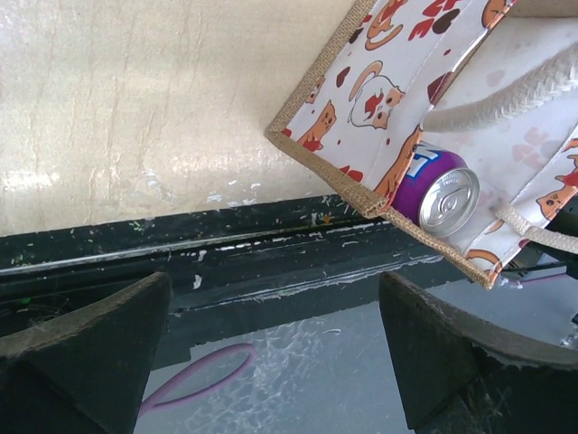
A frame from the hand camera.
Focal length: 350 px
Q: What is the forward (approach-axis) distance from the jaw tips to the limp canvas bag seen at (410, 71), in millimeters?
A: 97 millimeters.
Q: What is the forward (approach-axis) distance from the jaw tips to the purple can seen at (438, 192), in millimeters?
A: 92 millimeters.
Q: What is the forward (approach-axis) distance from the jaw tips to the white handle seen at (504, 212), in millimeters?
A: 88 millimeters.
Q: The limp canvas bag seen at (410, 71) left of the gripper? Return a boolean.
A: False
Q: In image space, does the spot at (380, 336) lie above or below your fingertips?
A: Below.
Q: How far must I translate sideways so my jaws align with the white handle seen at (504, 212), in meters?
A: 0.159 meters right.
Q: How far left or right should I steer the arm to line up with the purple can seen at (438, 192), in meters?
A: 0.107 meters right.
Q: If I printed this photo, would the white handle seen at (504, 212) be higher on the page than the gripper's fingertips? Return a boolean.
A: True.
